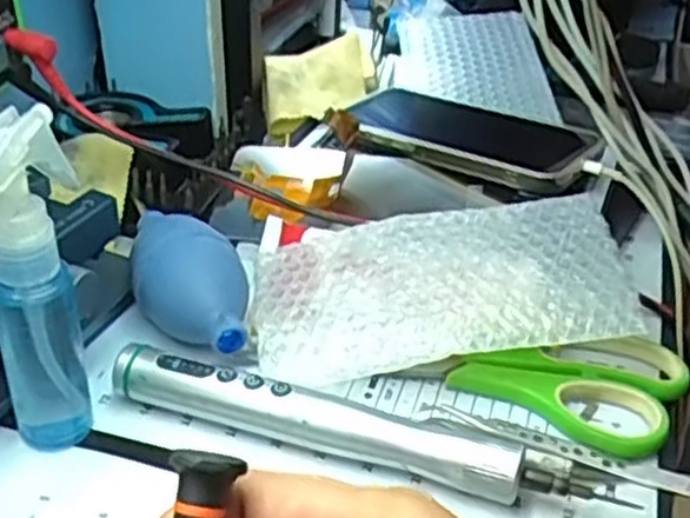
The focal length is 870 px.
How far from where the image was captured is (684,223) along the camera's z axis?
0.501m

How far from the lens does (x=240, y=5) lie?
52.0cm

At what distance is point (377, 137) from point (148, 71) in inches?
6.02

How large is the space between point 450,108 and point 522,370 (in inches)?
8.45

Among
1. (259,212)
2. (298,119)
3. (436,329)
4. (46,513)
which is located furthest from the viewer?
(298,119)

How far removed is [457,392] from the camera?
1.247 ft

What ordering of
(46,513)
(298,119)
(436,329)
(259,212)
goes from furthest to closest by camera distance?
(298,119) > (259,212) > (436,329) > (46,513)

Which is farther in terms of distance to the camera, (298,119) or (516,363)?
(298,119)

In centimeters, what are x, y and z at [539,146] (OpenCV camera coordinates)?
(11.7, -6.7, 52.7)

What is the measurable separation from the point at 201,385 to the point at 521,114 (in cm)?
29.1

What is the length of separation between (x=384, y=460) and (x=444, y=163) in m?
0.197

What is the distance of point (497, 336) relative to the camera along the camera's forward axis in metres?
0.361

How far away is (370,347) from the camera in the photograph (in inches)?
14.59

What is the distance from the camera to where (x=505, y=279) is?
0.379 meters

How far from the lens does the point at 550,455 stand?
34.4 centimetres

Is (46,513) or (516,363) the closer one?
(46,513)

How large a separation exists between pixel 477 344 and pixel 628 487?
81mm

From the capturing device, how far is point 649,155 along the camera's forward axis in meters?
0.496

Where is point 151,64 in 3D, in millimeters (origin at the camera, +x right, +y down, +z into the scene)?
(-118, -119, 534)

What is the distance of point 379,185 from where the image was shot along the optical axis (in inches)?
19.95

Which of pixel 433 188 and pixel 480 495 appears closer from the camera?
pixel 480 495

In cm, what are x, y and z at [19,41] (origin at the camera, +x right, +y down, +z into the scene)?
(-15.4, -10.2, 41.3)

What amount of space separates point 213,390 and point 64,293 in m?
0.071
